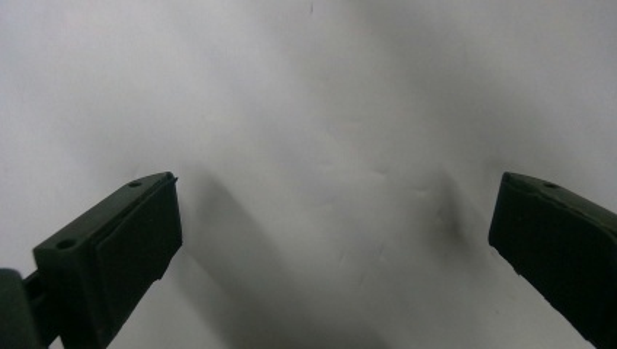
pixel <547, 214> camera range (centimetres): 7
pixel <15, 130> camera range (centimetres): 10
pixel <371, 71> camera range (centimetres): 10
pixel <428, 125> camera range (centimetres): 10
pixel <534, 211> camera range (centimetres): 7
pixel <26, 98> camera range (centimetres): 10
